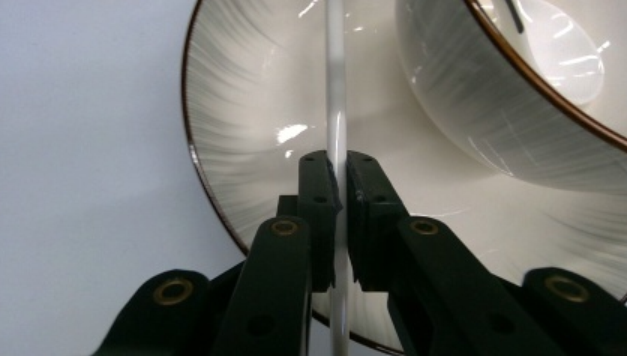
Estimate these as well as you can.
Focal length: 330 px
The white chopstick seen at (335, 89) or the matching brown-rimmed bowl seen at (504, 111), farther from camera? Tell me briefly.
Looks like the white chopstick.
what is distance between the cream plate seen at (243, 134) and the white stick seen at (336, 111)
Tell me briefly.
Looks like 4 cm.
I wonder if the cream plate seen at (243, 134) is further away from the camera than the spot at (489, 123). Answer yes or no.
yes
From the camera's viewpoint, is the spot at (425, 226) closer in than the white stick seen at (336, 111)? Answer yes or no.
yes
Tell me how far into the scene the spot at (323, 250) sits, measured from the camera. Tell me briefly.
The camera is 8 cm from the spot at (323, 250).
